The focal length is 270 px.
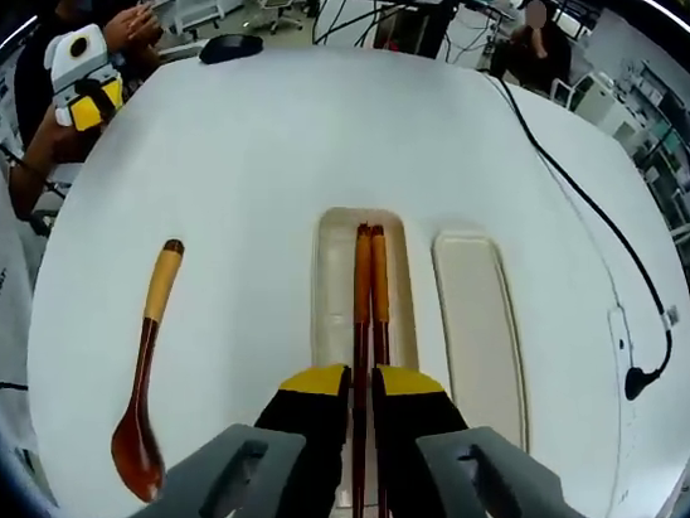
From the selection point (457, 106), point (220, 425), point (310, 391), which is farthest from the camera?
point (457, 106)

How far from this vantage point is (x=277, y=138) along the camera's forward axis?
8.17 inches

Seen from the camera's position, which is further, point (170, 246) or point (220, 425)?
point (170, 246)

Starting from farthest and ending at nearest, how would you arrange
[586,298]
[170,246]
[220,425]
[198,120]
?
[198,120] > [586,298] > [170,246] > [220,425]

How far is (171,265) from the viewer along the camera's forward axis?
0.469 ft

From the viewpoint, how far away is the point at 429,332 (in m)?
0.149

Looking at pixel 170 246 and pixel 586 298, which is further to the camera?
pixel 586 298

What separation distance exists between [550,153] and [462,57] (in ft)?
5.157

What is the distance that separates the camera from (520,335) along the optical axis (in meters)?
0.147

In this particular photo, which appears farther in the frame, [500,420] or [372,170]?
[372,170]

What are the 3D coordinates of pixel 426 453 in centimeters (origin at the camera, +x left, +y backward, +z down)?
(-1.8, -4.9, 4.7)

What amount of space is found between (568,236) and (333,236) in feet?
0.770

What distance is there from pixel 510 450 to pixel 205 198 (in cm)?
21.6

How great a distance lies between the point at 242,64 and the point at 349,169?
0.844 ft

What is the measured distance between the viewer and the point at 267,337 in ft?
0.457

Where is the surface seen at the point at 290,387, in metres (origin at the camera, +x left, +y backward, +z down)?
(0.021, -0.088, 0.047)

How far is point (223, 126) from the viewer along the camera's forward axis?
0.693ft

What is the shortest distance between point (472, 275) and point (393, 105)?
19.9cm

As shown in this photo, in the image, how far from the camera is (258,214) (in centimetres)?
17.2

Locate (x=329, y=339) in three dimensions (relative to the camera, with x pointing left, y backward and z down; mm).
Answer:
(9, -142, 45)

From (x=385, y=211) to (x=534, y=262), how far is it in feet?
0.435

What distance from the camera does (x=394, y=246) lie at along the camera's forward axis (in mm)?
172

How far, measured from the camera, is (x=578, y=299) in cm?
16.8
